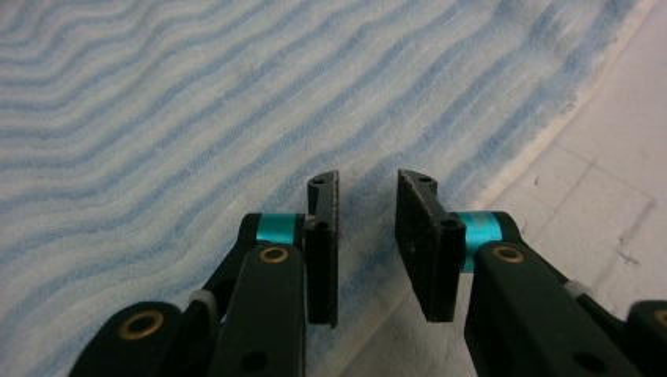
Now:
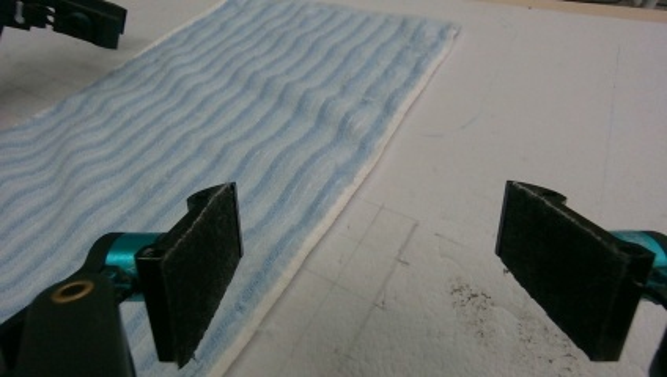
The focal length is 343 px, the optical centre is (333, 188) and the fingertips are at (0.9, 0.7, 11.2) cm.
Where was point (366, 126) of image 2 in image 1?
[579, 32]
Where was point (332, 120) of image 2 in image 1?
[525, 14]
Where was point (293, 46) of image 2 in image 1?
out of view
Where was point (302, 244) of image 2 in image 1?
[482, 191]
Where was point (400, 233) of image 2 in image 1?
[624, 211]
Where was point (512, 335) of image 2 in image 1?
out of view
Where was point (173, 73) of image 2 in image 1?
out of view
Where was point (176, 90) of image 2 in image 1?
out of view
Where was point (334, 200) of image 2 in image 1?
[532, 134]
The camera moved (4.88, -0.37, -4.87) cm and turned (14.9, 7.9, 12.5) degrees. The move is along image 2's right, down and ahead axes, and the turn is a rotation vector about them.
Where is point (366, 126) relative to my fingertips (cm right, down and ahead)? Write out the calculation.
Match in image 1: (579, 32)
Lens distortion: small
Corrected for the turn = (579, 32) rotated by (-14.9, -7.9, -12.5) degrees = (473, 101)
Shift in x = 473 - 366 = 107 px
Pixels from centre = 473 - 333 = 140 px
Depth = (focal length * move right - pixels from centre * move ahead) / shift = (343 * 4.88 - 140 * (-4.87)) / 107 = (1673.84 - (-681.8)) / 107 = 2355.64 / 107 = 22.0 cm
Right of the camera = (x - centre x) * depth / focal length = (366 - 333) * 22.0 / 343 = 2.1 cm
Down from the camera = (y - centre y) * depth / focal length = (126 - 188) * 22.0 / 343 = -4.0 cm
From the fingertips = (right, down, depth) - fingertips = (2.1, -4.0, 22.0) - (0.9, 0.7, 11.2) = (1.2, -4.7, 10.8) cm
Between the fingers? no
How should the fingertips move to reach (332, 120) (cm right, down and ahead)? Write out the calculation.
Match in image 1: (525, 14)
Lens distortion: small
Corrected for the turn = (525, 14) rotated by (-14.9, -7.9, -12.5) degrees = (426, 95)
Shift in x = 426 - 332 = 94 px
Pixels from centre = 426 - 333 = 93 px
Depth = (focal length * move right - pixels from centre * move ahead) / shift = (343 * 4.88 - 93 * (-4.87)) / 94 = (1673.84 - (-452.91)) / 94 = 2126.75 / 94 = 22.6 cm
Right of the camera = (x - centre x) * depth / focal length = (332 - 333) * 22.6 / 343 = -0.1 cm
Down from the camera = (y - centre y) * depth / focal length = (120 - 188) * 22.6 / 343 = -4.5 cm
From the fingertips = (right, down, depth) - fingertips = (-0.1, -4.5, 22.6) - (0.9, 0.7, 11.2) = (-1.0, -5.2, 11.4) cm
Between the fingers? no
